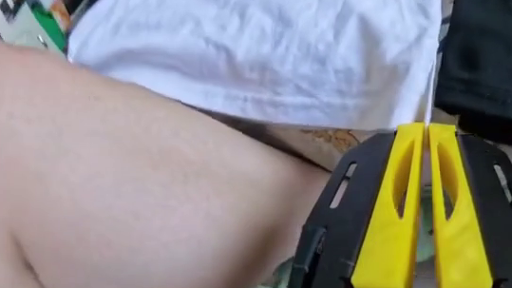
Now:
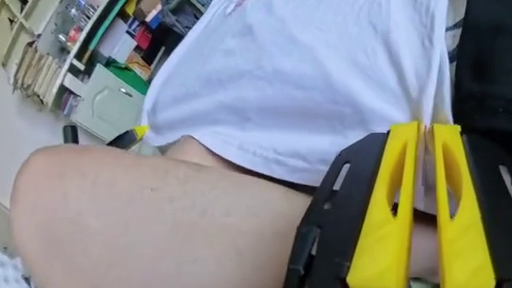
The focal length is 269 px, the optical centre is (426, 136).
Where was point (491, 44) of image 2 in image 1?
[477, 41]
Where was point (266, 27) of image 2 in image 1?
out of view
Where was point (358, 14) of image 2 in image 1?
out of view
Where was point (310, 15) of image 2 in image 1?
out of view
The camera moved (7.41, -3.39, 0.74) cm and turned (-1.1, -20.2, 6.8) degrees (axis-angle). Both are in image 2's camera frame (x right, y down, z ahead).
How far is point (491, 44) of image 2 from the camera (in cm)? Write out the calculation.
In image 1: (477, 41)
Lens distortion: small
Without the rotation = (477, 41) rotated by (1.1, 20.2, -6.8) degrees = (573, 9)
Shift in x = 573 − 491 = 82 px
Pixels from centre = 573 − 426 = 147 px
Depth = (focal length × move right − pixels from centre × move ahead) ÷ shift = (269 × 7.41 − 147 × 0.74) ÷ 82 = (1993.29 − 108.78) ÷ 82 = 1884.51 ÷ 82 = 23.0 cm
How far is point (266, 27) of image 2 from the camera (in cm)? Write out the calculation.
In image 1: out of view, so can't triangulate
Depth ≈ 39.8 cm
